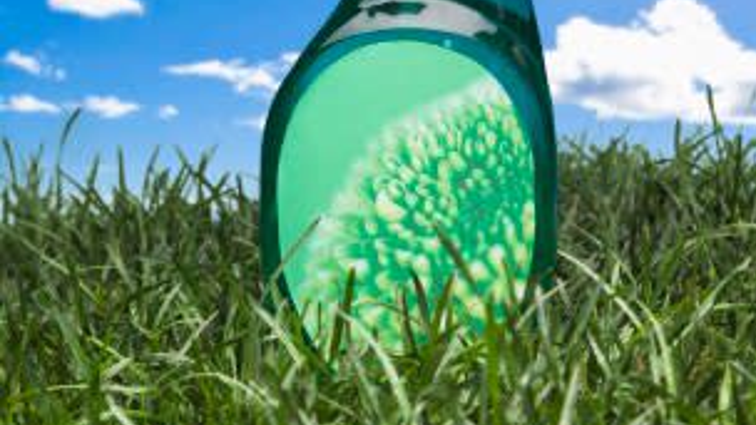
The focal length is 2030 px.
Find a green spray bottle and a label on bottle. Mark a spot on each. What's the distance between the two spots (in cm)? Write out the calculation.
Green spray bottle: at (411, 41), depth ≈ 71.0 cm
Label on bottle: at (406, 192), depth ≈ 70.8 cm
Gap in the image plane ≈ 5.3 cm
Depth gap = 71.0 - 70.8 = 0.2 cm
Total distance = √(gap in the image plane² + depth gap²) = √(5.3² + 0.2²) = 5.3 cm
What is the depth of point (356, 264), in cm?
71.1
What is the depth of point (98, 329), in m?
0.754
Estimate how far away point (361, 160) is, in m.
0.713
